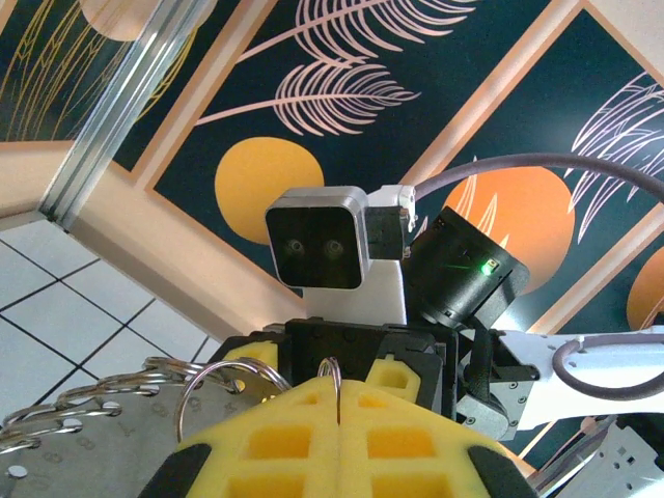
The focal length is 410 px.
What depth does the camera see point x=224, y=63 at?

~614 mm

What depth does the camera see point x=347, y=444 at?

~65 mm

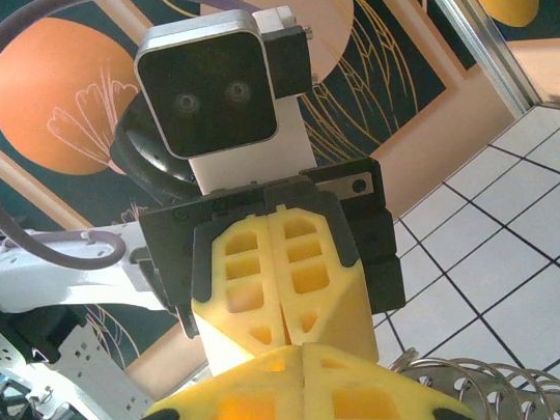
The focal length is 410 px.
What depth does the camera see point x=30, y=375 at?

~416 mm

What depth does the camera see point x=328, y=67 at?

~711 mm

